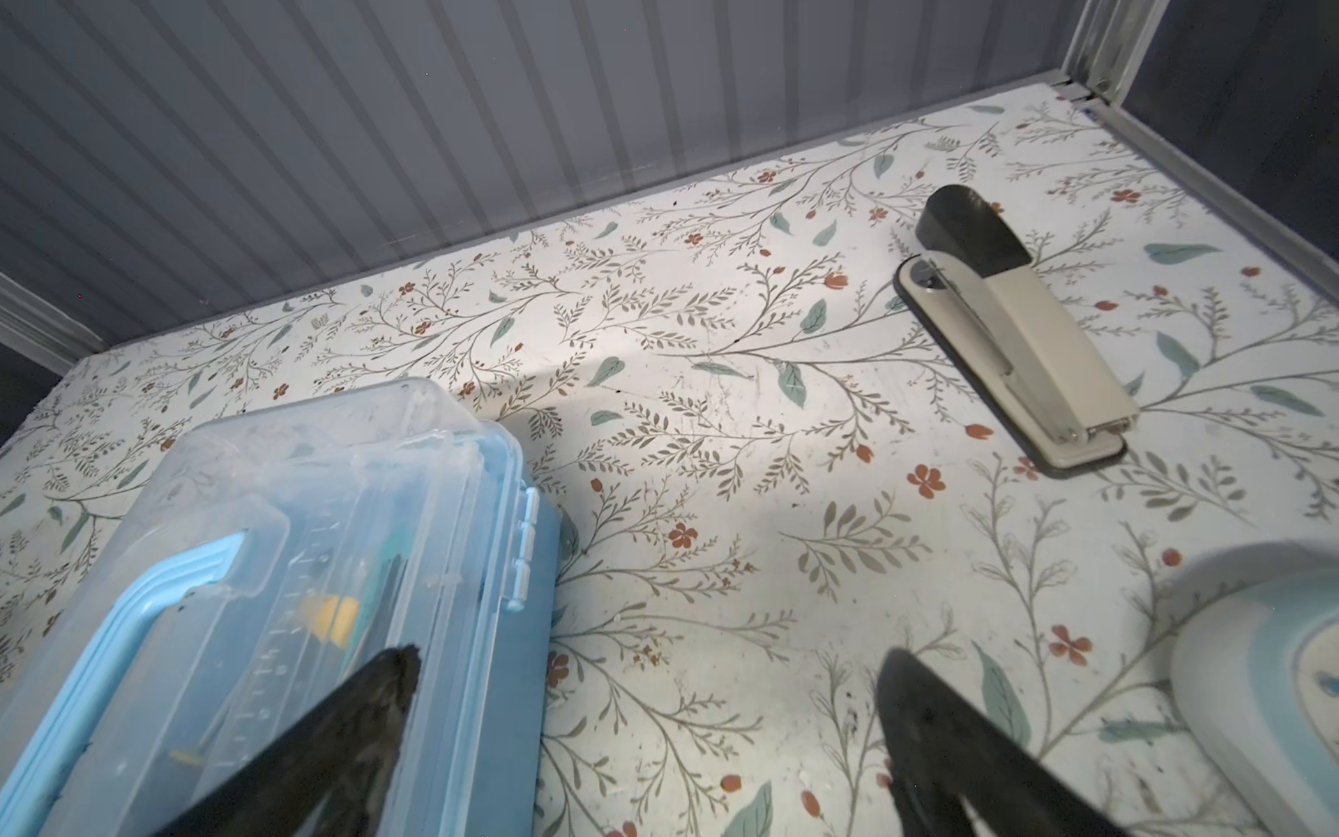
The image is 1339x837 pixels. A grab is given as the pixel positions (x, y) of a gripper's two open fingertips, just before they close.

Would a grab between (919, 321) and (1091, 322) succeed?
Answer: Yes

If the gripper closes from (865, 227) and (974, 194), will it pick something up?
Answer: No

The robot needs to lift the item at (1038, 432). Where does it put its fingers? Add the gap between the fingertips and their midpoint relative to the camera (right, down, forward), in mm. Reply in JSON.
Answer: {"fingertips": [[927, 333], [1068, 299]], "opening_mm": 70, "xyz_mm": [189, -46, 252]}

